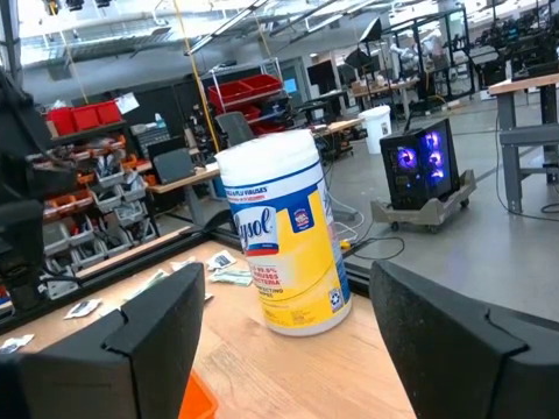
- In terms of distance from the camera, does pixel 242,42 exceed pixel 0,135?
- Yes.
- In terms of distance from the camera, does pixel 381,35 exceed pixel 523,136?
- Yes.
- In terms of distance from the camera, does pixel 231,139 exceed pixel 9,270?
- Yes.
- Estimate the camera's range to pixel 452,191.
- 8.6 ft.
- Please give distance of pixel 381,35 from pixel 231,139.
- 10.7 ft.
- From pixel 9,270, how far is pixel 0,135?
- 1.0 ft.
